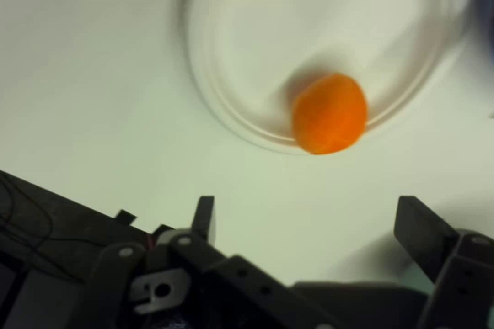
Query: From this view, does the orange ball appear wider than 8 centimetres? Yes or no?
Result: No.
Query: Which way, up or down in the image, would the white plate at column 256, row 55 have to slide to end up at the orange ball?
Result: down
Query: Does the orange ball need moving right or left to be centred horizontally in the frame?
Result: left
